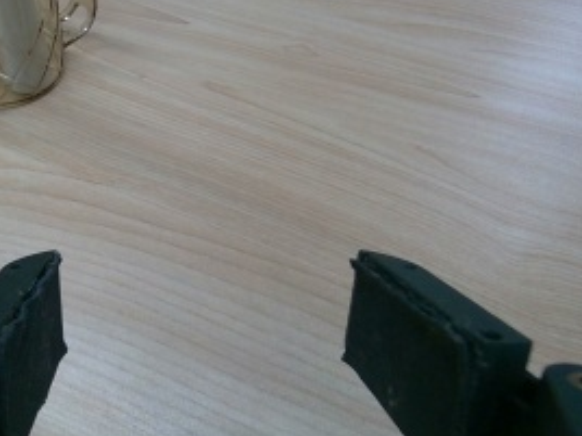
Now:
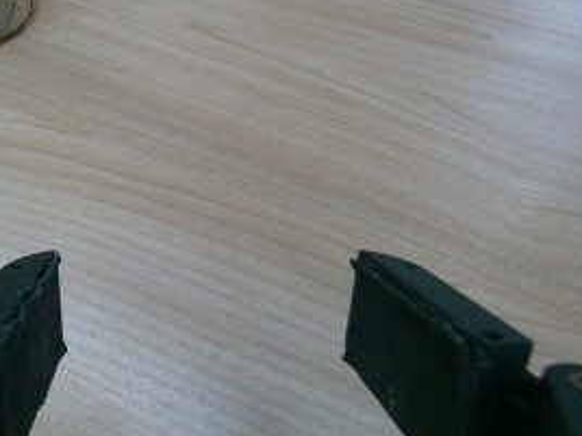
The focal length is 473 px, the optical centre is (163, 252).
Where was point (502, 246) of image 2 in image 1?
[493, 288]
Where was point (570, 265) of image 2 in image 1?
[554, 307]
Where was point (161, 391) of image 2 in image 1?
[185, 421]
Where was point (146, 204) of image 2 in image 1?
[168, 249]
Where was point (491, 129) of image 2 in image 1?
[480, 180]
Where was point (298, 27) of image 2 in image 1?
[303, 86]
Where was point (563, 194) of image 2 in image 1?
[547, 241]
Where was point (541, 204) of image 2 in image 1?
[527, 251]
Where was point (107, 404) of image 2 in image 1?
[137, 432]
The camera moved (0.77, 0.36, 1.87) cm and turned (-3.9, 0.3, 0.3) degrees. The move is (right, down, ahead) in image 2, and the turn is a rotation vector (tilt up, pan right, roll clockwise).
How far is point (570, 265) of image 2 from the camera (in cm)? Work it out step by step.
In image 1: (554, 307)
Lens distortion: small
Corrected for the turn = (554, 307) rotated by (3.9, -0.3, -0.3) degrees = (548, 272)
Parallax in x = 548 - 570 = -22 px
Pixels from centre = 548 - 163 = 385 px
Depth = (focal length · move right - pixels from centre · move ahead) / parallax = (473 · 0.77 - 385 · 1.87) / (-22) = (364.21 - 719.95) / (-22) = -355.74 / (-22) = 16.2 cm
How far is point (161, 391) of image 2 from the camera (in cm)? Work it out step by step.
In image 1: (185, 421)
Lens distortion: small
Corrected for the turn = (185, 421) rotated by (3.9, -0.3, -0.3) degrees = (183, 385)
Parallax in x = 183 - 161 = 22 px
Pixels from centre = 183 - 163 = 20 px
Depth = (focal length · move right - pixels from centre · move ahead) / parallax = (473 · 0.77 - 20 · 1.87) / 22 = (364.21 - 37.4) / 22 = 326.81 / 22 = 14.9 cm
